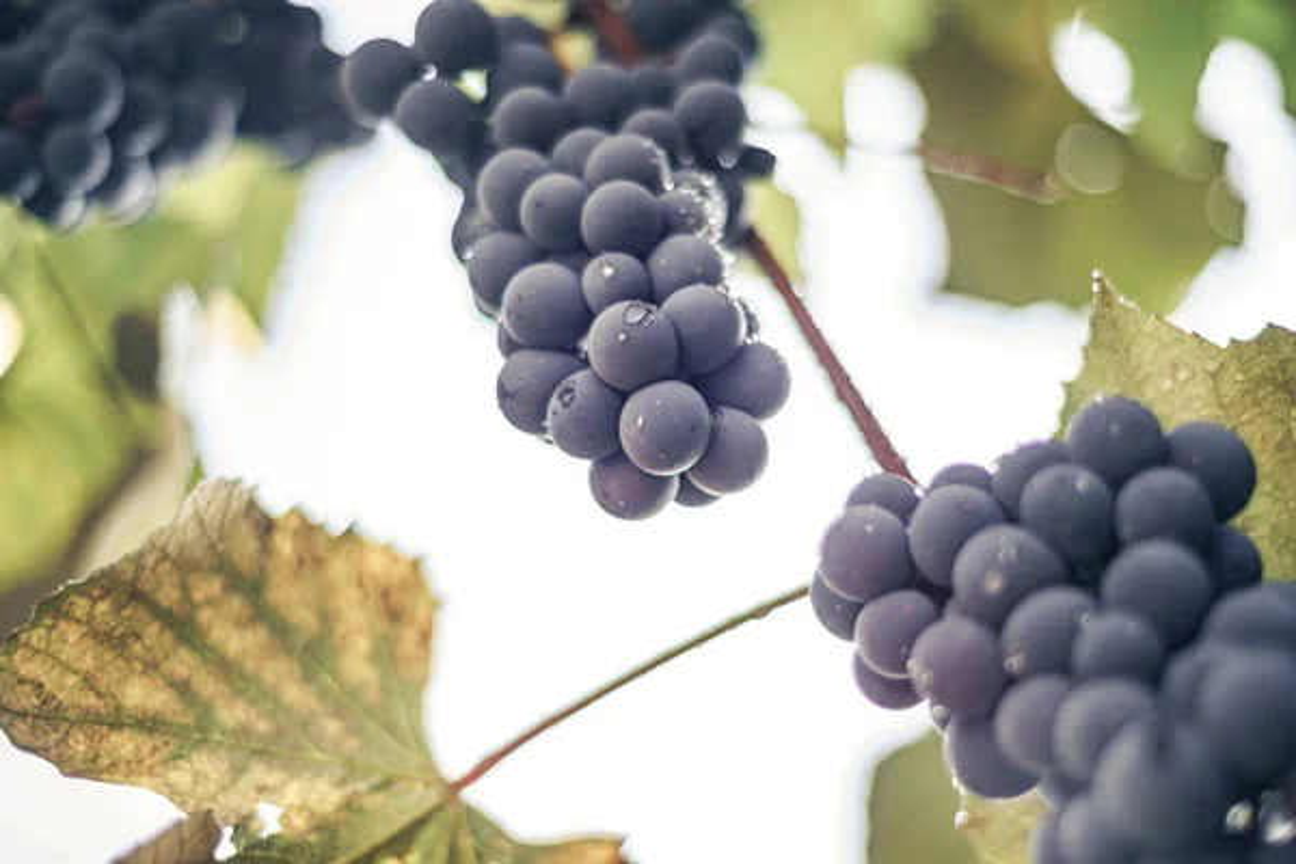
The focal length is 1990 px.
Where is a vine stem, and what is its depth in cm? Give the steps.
Location: (623, 681)
Edge pixels: (450, 785), (808, 590)
Size in the image = sqrt((808 - 450)^2 + (785 - 590)^2) = 408 px
Physical size ≈ 7.5 cm
Depth = focal length * physical size / size in the image = 1990 * 7.5 / 408 = 36.6 cm
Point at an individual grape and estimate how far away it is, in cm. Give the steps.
Location: (1161, 785)
Edge pixels: (1104, 752), (1221, 819)
Size in the image = sqrt((1221 - 1104)^2 + (819 - 752)^2) = 135 px
Physical size ≈ 1.7 cm
Depth = focal length * physical size / size in the image = 1990 * 1.7 / 135 = 25.1 cm
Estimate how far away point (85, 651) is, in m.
0.37
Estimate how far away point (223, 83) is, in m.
0.45
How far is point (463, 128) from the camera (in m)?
0.39
